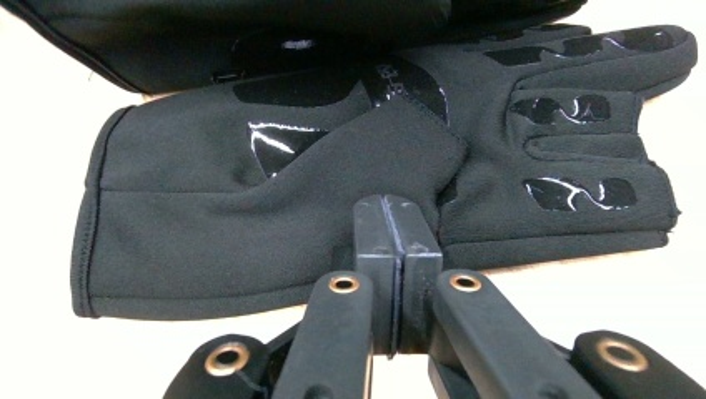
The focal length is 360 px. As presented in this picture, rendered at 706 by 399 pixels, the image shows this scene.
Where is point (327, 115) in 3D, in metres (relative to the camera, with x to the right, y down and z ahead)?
(-0.010, -0.033, 0.142)

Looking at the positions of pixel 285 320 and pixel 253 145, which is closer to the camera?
pixel 285 320

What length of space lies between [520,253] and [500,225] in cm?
1.1

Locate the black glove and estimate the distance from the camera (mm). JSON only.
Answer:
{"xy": [273, 200], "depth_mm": 122}

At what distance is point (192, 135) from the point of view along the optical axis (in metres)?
0.139

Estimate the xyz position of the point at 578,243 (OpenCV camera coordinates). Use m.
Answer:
(0.070, 0.014, 0.112)

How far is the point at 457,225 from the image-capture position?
0.115m

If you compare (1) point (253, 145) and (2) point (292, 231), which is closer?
(2) point (292, 231)

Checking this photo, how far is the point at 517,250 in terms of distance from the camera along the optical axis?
0.369ft

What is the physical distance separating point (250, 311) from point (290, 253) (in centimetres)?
2.0

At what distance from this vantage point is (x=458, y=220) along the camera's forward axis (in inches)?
4.57

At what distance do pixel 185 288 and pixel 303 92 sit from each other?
0.288 feet

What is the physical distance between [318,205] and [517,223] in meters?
0.063

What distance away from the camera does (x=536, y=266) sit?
113mm

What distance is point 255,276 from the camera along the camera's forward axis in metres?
0.108

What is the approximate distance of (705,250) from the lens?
12.4 cm

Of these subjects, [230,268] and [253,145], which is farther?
[253,145]

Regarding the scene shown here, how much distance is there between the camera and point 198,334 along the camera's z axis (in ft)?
0.341
